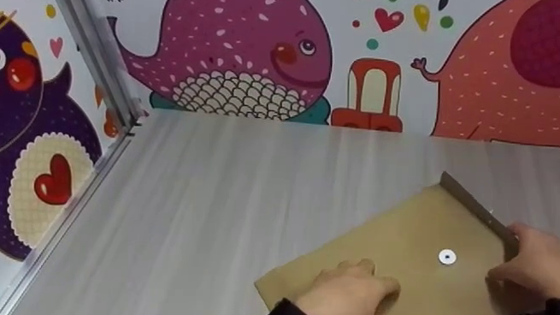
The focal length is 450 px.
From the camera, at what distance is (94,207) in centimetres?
77.2

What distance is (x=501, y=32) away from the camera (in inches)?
25.75

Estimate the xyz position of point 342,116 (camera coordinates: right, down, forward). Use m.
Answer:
(0.120, -0.076, 0.843)

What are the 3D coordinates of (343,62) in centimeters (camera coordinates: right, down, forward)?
(11.0, -16.2, 76.7)

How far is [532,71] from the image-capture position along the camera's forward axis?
2.233ft

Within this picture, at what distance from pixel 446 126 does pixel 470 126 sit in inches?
1.69

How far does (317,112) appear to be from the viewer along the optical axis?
853 mm

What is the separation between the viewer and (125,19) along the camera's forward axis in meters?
0.82

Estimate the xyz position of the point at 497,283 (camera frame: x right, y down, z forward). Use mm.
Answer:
(303, 176, 571)

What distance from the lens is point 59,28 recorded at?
802 mm

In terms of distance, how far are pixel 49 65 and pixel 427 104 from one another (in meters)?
0.61

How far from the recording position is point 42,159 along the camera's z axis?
0.79 metres

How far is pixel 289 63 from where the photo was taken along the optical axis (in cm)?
79.7

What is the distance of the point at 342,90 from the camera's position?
803 millimetres
